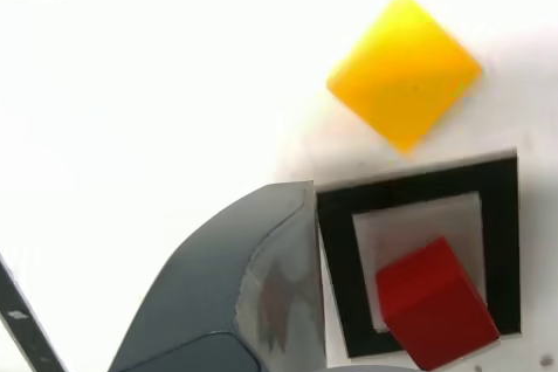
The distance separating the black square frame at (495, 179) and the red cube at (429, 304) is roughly 6.7 cm.
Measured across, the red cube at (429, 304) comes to 4.2 cm.
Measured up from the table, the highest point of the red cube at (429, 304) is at 3.8 cm.
